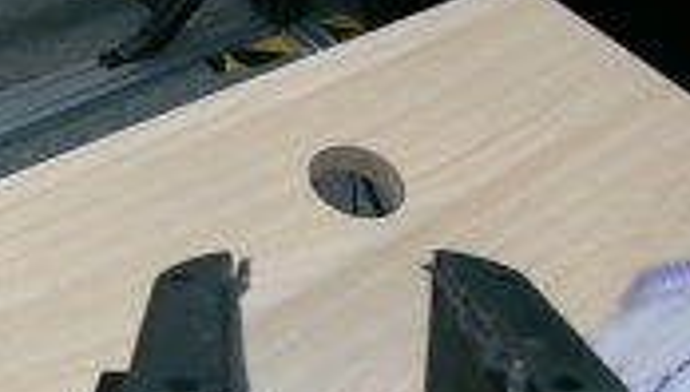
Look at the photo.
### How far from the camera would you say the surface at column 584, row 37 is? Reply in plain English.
The distance from the camera to the surface at column 584, row 37 is 57.8 cm.

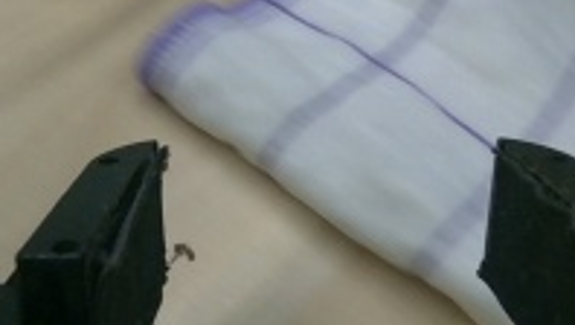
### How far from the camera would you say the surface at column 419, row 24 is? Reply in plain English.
The distance from the camera to the surface at column 419, row 24 is 19.7 cm.

